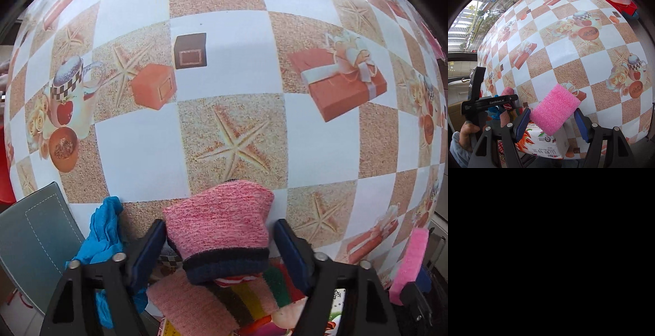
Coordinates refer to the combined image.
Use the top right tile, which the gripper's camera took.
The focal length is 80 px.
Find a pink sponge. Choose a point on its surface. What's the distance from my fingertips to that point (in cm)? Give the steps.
Where the fingertips would meet: at (552, 110), depth ≈ 12.9 cm
Pink sponge: at (554, 109), depth ≈ 10.8 cm
Forward = object depth - fingertip depth = 10.8 - 12.9 = -2.1 cm
Right of the fingertips ≈ 0.2 cm
Down from the fingertips ≈ -0.7 cm
Straight-line distance = sqrt(forward^2 + right^2 + down^2) = sqrt((-2.1)^2 + 0.2^2 + (-0.7)^2) = 2.2 cm
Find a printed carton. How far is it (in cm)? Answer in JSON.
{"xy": [546, 146], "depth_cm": 13.6}
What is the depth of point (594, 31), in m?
0.131
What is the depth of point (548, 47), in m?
0.179
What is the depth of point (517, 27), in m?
0.208
